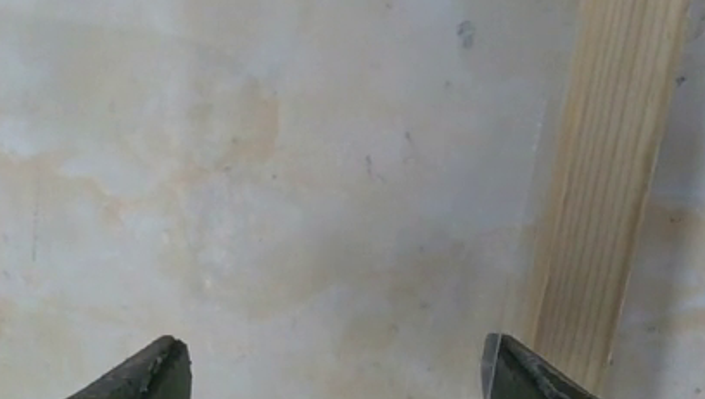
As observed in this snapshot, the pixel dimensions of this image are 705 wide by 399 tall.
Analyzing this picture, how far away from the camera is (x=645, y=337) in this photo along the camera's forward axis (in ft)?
0.524

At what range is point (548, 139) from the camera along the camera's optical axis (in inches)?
6.36

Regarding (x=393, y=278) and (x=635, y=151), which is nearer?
(x=635, y=151)

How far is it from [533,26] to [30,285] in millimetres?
164

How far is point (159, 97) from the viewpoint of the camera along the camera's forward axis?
197mm

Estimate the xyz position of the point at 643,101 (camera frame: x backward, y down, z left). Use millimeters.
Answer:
(-149, -19, -58)

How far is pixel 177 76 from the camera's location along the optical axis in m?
0.194

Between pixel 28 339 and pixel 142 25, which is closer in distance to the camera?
pixel 142 25

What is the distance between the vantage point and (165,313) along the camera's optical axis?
20.8 cm

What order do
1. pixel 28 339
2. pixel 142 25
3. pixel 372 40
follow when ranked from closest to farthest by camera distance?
pixel 372 40, pixel 142 25, pixel 28 339

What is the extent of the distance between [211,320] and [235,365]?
0.55 inches

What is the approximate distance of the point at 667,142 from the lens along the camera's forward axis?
0.501ft

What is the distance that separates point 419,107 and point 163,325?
0.096 meters

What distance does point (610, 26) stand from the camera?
0.494ft

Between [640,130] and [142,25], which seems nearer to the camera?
[640,130]

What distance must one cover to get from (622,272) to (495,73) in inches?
1.99

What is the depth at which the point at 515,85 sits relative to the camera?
16.3 centimetres

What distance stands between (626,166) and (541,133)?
19 millimetres

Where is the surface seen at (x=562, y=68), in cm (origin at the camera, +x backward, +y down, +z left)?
(-15.8, -2.7, -4.4)

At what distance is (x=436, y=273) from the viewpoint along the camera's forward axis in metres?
0.176

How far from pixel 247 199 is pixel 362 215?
0.103 feet

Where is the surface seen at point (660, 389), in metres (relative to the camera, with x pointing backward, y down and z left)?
(-0.160, 0.042, -0.067)

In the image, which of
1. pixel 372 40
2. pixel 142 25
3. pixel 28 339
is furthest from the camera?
pixel 28 339
